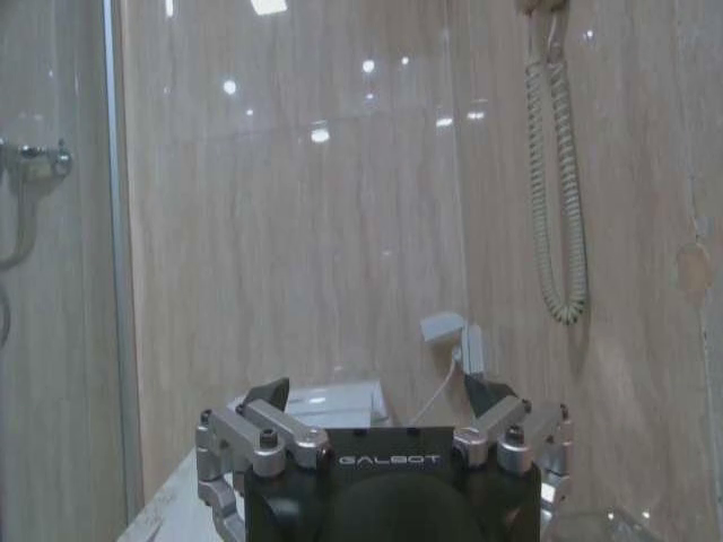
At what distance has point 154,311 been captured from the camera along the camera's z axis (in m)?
1.103

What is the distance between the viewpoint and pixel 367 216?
108.3cm

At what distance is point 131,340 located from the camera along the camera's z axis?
3.594 ft

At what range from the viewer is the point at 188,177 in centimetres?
112.8

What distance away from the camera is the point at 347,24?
112.4 centimetres

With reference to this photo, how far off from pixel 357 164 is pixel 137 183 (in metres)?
0.695

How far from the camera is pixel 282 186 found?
1.104 metres

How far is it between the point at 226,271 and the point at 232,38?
1.812 feet

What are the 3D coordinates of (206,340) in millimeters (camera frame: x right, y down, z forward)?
(-474, 139, 1084)

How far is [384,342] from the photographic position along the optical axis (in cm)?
105.8

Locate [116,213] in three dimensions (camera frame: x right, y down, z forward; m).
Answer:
(-0.772, -0.150, 1.125)

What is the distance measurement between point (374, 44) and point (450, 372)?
0.764 m

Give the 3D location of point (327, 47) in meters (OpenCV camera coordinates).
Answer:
(-0.119, -0.532, 1.123)

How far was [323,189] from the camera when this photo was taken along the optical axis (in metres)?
1.096

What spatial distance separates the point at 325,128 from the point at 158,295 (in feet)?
2.084

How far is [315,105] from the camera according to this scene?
1114 mm

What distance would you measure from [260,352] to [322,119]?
55.7 centimetres

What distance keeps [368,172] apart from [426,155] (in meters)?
0.175
